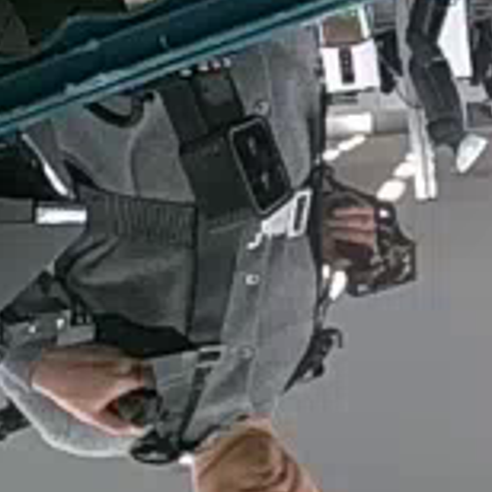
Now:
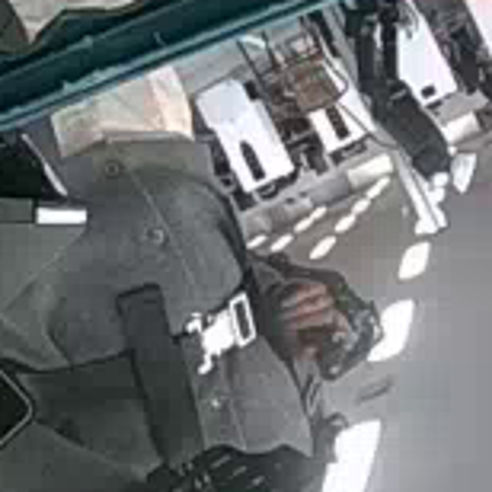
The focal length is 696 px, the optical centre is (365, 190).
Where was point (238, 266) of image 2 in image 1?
[309, 159]
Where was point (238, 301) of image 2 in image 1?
[302, 195]
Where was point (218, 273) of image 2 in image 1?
[297, 158]
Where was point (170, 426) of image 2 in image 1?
[206, 283]
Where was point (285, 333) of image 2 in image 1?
[326, 239]
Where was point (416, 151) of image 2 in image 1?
[435, 118]
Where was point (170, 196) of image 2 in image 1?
[282, 71]
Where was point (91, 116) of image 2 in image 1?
out of view
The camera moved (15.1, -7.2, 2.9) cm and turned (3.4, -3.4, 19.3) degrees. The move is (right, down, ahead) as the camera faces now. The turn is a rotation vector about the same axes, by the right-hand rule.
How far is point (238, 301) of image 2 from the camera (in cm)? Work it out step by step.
In image 1: (302, 195)
Lens distortion: small
Corrected for the turn = (302, 195) rotated by (-3.4, 3.4, -19.3) degrees = (355, 249)
Disparity in x = 355 - 238 = 117 px
Pixels from centre = 355 - 365 = -10 px
Depth = (focal length × move right - pixels from centre × move ahead) / disparity = (696 × 15.1 - (-10) × 2.9) / 117 = (10509.6 - (-29)) / 117 = 10538.6 / 117 = 90.1 cm
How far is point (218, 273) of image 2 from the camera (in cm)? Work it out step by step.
In image 1: (297, 158)
Lens distortion: small
Corrected for the turn = (297, 158) rotated by (-3.4, 3.4, -19.3) degrees = (338, 216)
Disparity in x = 338 - 218 = 120 px
Pixels from centre = 338 - 365 = -27 px
Depth = (focal length × move right - pixels from centre × move ahead) / disparity = (696 × 15.1 - (-27) × 2.9) / 120 = (10509.6 - (-78.3)) / 120 = 10587.9 / 120 = 88.2 cm
